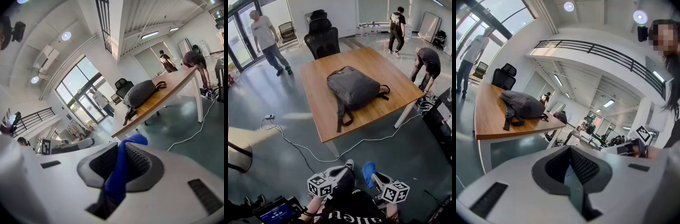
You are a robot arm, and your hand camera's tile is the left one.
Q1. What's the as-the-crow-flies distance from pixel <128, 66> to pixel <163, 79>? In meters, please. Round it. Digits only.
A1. 3.81

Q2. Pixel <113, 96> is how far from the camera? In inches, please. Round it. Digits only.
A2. 169

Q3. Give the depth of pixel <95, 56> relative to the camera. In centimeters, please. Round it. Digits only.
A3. 354

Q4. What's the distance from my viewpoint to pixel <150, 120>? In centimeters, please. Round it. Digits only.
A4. 157

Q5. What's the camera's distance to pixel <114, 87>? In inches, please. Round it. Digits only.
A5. 160

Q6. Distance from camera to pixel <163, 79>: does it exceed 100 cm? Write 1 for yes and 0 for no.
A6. 0

